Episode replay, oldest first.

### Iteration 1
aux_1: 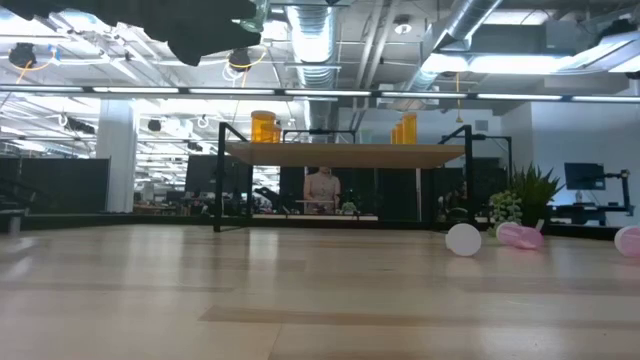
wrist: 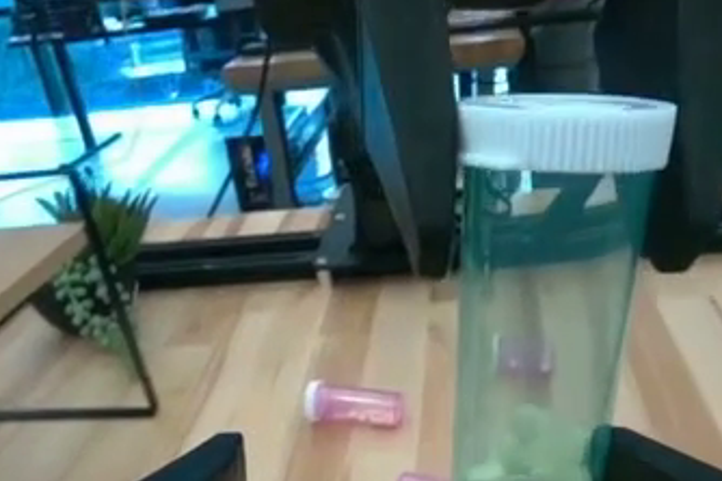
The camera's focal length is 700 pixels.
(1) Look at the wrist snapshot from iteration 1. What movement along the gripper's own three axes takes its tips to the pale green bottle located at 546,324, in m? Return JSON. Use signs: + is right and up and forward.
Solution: {"right_m": 0.014, "up_m": 0.027, "forward_m": -0.012}

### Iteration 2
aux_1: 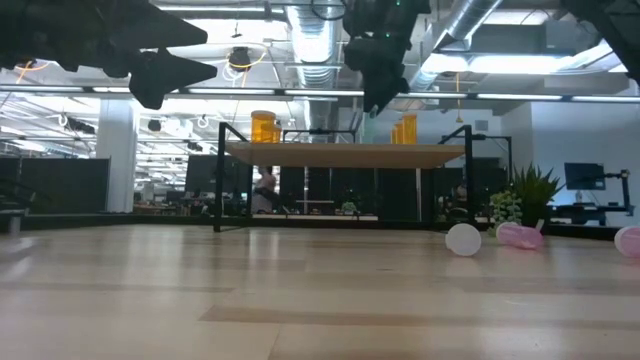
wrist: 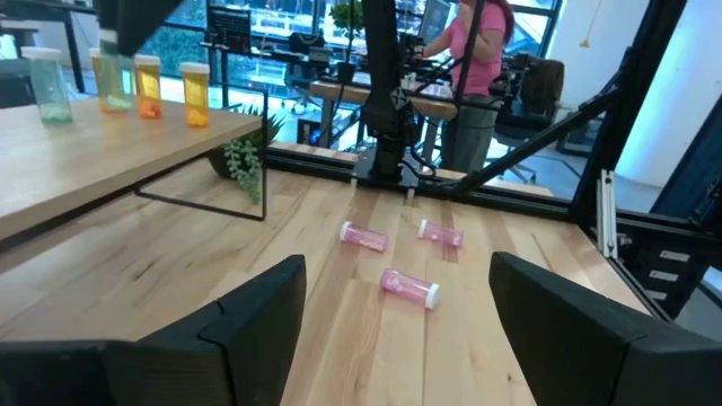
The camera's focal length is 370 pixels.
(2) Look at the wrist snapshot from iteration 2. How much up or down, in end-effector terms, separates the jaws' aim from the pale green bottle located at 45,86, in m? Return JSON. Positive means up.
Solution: {"up_m": 0.046}
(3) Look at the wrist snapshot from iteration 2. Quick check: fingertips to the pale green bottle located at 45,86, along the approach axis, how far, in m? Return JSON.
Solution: {"answer_m": 0.237}
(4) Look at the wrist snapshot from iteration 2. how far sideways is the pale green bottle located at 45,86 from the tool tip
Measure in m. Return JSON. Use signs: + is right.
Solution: {"right_m": -0.292}
